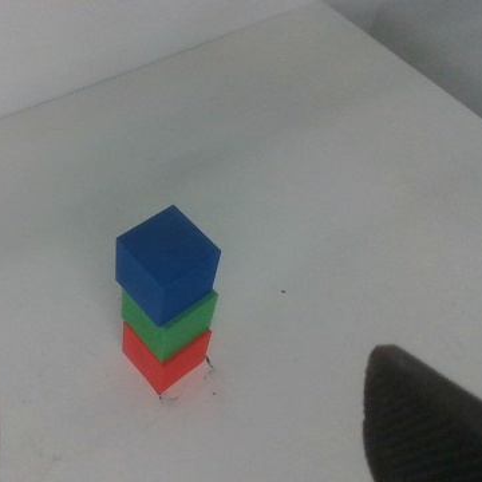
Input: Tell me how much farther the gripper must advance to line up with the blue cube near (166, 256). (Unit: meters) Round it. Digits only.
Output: 0.26
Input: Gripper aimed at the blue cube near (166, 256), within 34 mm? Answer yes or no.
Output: No
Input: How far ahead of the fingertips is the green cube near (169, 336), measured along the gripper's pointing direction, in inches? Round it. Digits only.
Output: 11
